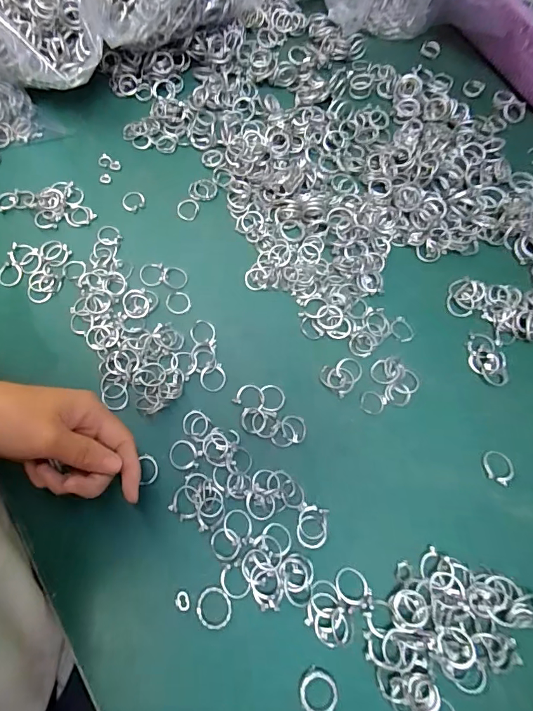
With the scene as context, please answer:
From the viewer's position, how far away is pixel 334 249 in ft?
1.34

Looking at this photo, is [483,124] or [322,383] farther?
[483,124]

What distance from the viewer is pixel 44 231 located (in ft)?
1.23

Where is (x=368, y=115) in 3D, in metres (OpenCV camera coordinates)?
(0.103, -0.260, 0.457)

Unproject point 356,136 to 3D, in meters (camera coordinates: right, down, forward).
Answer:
(0.088, -0.233, 0.449)

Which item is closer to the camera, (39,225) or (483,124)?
(39,225)

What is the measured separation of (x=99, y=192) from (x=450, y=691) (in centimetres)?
47.0

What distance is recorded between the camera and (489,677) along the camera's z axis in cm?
34.4

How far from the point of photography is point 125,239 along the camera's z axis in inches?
15.29

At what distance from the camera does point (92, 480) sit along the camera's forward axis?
0.945ft

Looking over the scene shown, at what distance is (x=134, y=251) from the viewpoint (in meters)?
0.39

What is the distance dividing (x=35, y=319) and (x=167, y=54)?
0.32 m

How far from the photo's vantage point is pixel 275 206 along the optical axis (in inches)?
16.23

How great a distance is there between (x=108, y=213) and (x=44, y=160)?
102 mm

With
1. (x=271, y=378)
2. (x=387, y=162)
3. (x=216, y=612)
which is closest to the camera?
(x=216, y=612)

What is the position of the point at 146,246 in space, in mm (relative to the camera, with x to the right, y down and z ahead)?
(-117, -107, 389)

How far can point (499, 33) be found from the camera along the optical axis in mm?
444

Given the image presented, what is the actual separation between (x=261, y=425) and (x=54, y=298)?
0.696 ft

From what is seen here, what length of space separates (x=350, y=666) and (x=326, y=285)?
0.27 m

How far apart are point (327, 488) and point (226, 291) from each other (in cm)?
17.9

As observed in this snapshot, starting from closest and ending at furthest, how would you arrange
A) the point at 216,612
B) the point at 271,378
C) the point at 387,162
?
1. the point at 216,612
2. the point at 271,378
3. the point at 387,162

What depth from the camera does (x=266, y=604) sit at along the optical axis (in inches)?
12.88

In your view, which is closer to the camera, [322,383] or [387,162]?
[322,383]
